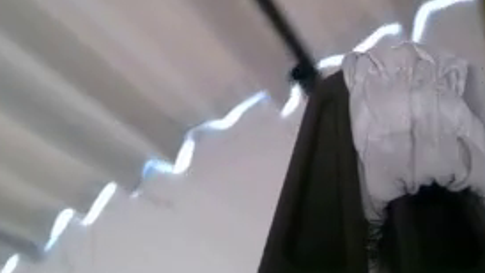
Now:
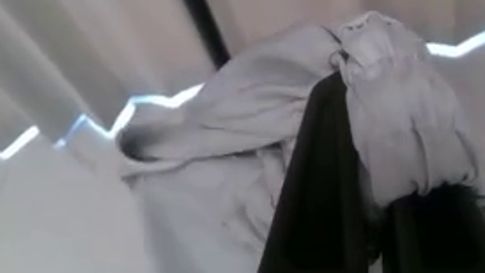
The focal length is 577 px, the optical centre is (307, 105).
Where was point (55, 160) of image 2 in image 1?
[135, 209]
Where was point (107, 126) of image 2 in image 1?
[173, 163]
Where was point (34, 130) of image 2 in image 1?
[111, 186]
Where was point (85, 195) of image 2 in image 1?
[174, 231]
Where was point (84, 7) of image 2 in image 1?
[123, 55]
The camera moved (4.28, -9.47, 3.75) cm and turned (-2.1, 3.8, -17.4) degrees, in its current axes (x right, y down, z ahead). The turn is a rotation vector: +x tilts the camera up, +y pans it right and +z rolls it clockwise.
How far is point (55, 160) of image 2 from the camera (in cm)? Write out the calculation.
Same point in image 1: (135, 209)
Lens distortion: small
Without the rotation = (135, 209) rotated by (2.1, -3.8, 17.4) degrees = (73, 127)
Parallax in y = 127 - 160 = -33 px
Pixels from centre = 127 - 105 = 22 px
Depth = (focal length × move down - pixels from centre × move ahead) / parallax = (577 × (-9.47) - 22 × 3.75) / (-33) = (-5464.19 - 82.5) / (-33) = -5546.69 / (-33) = 168.1 cm
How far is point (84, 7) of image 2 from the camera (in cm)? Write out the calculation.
Same point in image 1: (123, 55)
Lens distortion: small
Without the rotation = (123, 55) rotated by (2.1, -3.8, 17.4) degrees = (107, -28)
Parallax in y = -28 - 7 = -35 px
Pixels from centre = -28 - 105 = -133 px
Depth = (focal length × move down - pixels from centre × move ahead) / parallax = (577 × (-9.47) - (-133) × 3.75) / (-35) = (-5464.19 - (-498.75)) / (-35) = -4965.44 / (-35) = 141.9 cm
